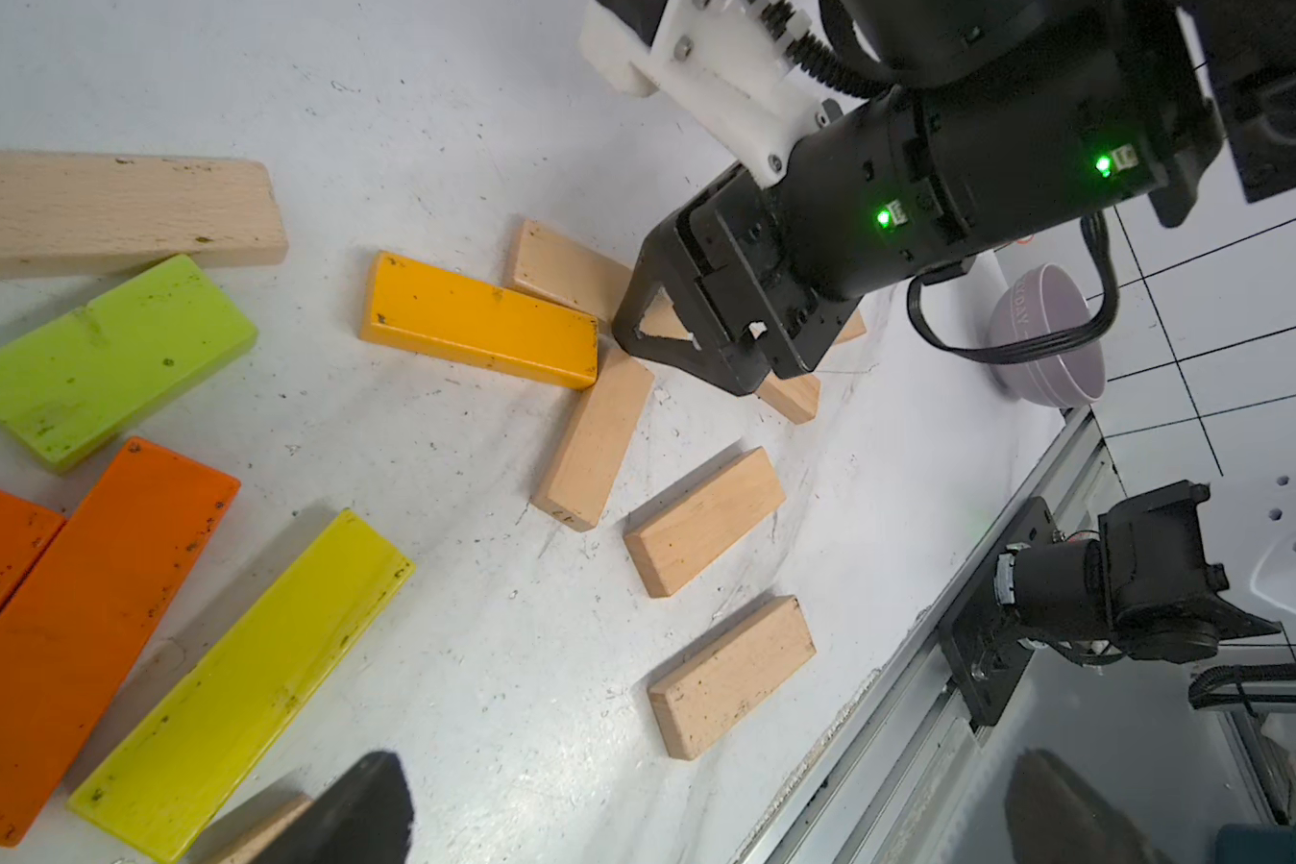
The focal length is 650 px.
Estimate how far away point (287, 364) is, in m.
0.217
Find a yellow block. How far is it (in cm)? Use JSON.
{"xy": [238, 692], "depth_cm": 17.7}
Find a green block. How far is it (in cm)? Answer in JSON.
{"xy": [107, 357], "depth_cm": 17.7}
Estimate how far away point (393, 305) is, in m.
0.230
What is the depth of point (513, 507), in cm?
25.5
